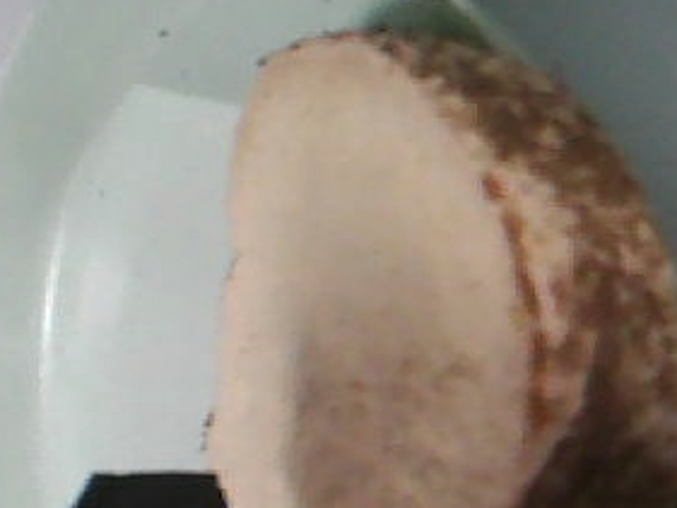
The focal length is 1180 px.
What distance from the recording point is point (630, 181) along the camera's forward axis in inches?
4.22

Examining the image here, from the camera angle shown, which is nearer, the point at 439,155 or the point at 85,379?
the point at 439,155

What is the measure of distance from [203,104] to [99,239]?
0.150ft

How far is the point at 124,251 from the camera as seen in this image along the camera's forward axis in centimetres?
23.9

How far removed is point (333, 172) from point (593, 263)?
0.044m

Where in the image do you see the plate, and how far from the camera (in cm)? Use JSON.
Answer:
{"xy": [92, 306], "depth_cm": 24.9}

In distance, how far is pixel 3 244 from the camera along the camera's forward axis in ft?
0.855

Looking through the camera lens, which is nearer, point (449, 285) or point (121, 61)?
point (449, 285)

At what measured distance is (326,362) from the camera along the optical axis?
136 millimetres

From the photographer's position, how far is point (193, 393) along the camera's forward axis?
22.1cm

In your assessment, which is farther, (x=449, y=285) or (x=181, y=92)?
(x=181, y=92)

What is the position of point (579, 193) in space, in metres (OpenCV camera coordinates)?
(0.021, -0.005, 0.102)

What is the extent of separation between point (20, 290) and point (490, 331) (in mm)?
180

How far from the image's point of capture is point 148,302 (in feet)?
0.763

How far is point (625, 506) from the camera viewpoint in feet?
0.333

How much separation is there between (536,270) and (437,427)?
0.072 feet

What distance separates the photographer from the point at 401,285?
0.119 m

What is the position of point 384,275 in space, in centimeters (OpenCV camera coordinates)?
(0.5, 0.2, 12.2)

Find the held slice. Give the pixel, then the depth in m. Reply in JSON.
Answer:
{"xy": [434, 477], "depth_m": 0.112}
